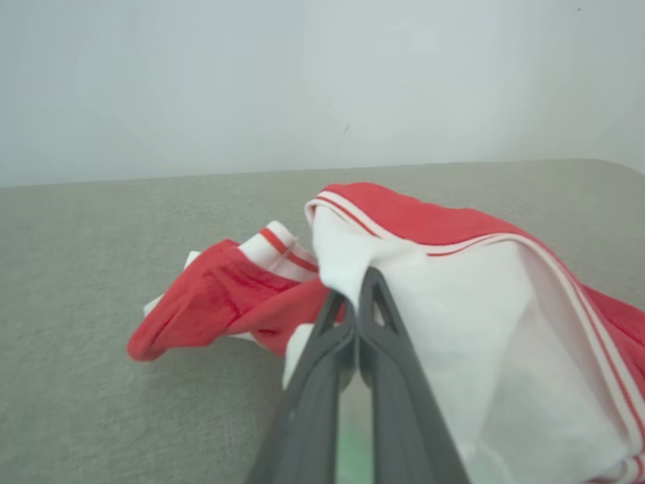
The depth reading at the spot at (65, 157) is 49.6 cm.
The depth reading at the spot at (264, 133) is 54.9 cm.
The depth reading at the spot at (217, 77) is 49.5 cm.
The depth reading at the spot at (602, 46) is 60.9 cm.
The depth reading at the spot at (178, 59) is 47.4 cm.
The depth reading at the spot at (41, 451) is 16.0 cm.
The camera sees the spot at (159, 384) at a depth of 18.8 cm.
